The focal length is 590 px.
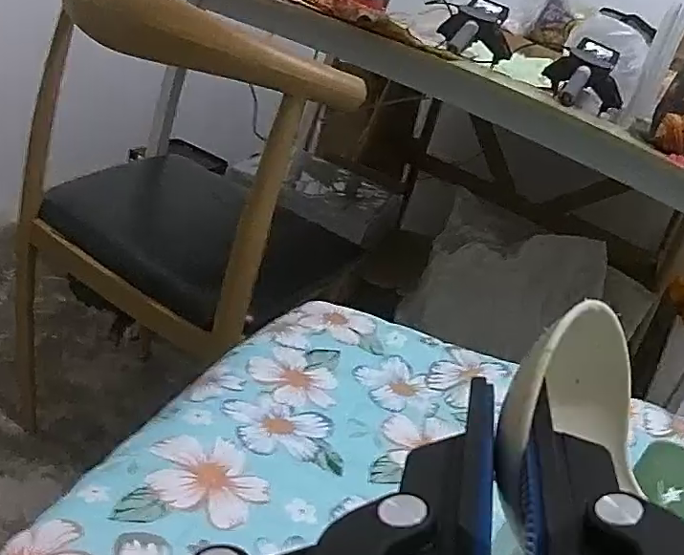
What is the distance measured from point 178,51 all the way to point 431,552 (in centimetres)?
49.3

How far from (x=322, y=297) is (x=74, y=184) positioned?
15.76 inches

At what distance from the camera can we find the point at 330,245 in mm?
875

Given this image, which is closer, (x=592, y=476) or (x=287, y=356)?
(x=592, y=476)

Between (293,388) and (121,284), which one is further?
(121,284)

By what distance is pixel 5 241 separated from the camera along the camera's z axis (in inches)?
52.16

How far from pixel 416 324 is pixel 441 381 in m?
0.664

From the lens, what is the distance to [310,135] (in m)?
1.475

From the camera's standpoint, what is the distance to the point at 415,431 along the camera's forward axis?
409 mm

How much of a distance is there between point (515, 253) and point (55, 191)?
92.5 centimetres

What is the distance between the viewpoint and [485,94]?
0.700 metres

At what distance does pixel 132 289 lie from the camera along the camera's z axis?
0.665 metres

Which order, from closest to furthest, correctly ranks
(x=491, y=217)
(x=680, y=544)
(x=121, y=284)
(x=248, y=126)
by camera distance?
(x=680, y=544)
(x=121, y=284)
(x=491, y=217)
(x=248, y=126)

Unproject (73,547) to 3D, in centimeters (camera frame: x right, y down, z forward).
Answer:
(-13.7, 12.6, 24.1)

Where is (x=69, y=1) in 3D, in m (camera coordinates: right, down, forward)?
(-0.307, -0.277, 0.529)

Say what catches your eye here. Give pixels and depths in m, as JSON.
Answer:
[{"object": "floral cloth", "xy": [191, 473], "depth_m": 0.308}, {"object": "cream spoon", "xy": [584, 376], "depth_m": 0.133}]

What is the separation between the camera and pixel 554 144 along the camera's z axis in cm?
68.9

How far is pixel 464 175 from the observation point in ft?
5.544
